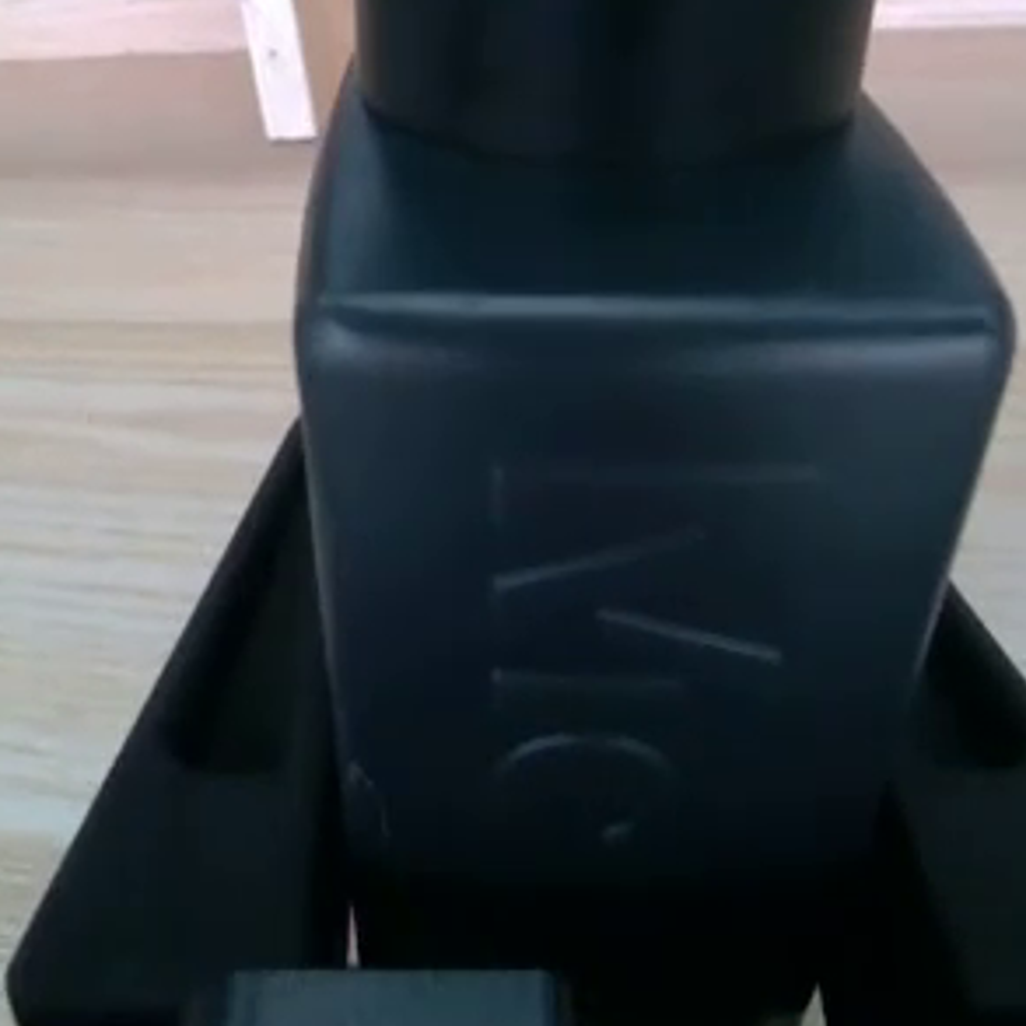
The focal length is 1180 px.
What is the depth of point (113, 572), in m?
0.20
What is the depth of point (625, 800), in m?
0.07
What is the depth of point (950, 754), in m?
0.09
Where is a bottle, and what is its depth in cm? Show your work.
Position in the image: (656, 330)
Endpoints: (299, 378), (1006, 378)
Size in the image = 1006 - 299 = 707 px
Real size: about 3.6 cm
Depth = focal length * real size / size in the image = 1180 * 3.6 / 707 = 6.0 cm
